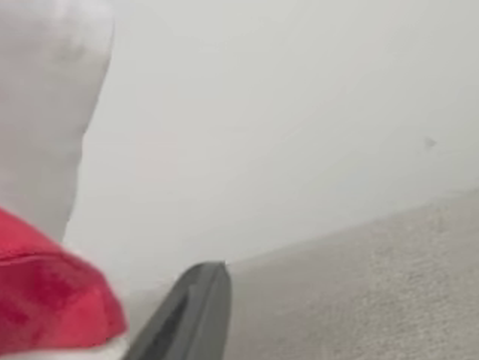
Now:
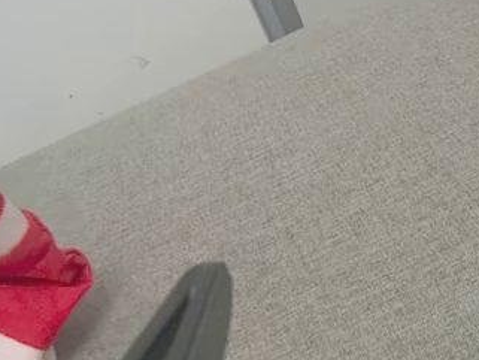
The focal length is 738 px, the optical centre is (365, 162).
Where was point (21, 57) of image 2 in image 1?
[306, 130]
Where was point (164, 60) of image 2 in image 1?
[437, 150]
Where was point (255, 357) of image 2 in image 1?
out of view
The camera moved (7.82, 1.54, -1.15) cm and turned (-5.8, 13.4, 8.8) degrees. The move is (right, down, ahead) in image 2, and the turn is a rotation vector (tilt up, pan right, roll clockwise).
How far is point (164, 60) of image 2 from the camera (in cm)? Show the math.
Match in image 1: (437, 150)
Lens distortion: small
Without the rotation = (437, 150) rotated by (5.8, -13.4, -8.8) degrees = (255, 77)
Shift in x = 255 - 164 = 91 px
Pixels from centre = 255 - 365 = -110 px
Depth = (focal length · move right - pixels from centre · move ahead) / shift = (738 · 7.82 - (-110) · (-1.15)) / 91 = (5771.16 - 126.5) / 91 = 5644.66 / 91 = 62.0 cm
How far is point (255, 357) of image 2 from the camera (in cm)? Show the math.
Match in image 1: out of view, so can't triangulate
Estimated depth ≈ 22.7 cm
